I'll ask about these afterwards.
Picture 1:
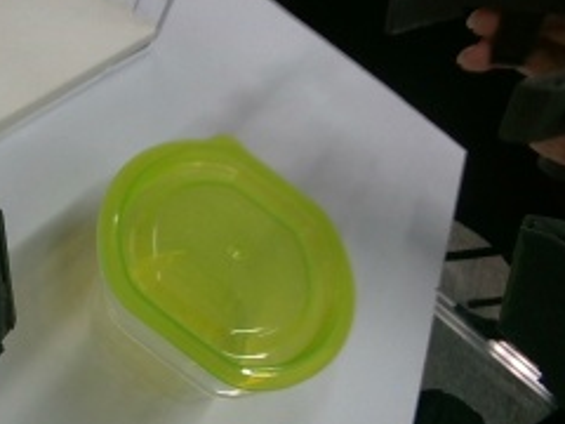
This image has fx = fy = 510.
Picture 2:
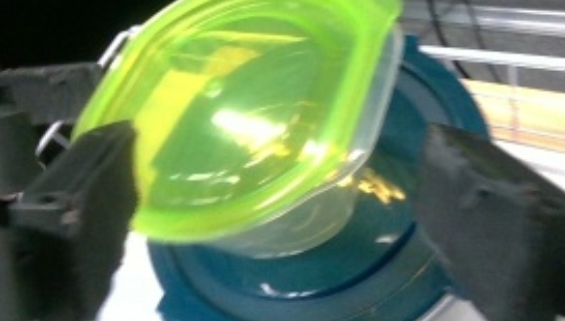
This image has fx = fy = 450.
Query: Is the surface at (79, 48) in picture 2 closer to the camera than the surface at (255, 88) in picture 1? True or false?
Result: false
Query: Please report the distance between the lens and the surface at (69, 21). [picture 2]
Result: ~43.8 inches
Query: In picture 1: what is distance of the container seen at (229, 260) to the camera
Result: ~7.8 inches
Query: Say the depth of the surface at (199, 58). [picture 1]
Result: ~14.5 inches
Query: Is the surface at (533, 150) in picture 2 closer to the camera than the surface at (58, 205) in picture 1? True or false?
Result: false
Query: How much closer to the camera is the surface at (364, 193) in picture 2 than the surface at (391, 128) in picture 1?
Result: 11.0 inches
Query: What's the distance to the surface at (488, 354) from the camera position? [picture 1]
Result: ~54.8 inches
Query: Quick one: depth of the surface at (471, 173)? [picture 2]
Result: ~3.4 inches
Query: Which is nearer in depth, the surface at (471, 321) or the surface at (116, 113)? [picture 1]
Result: the surface at (116, 113)
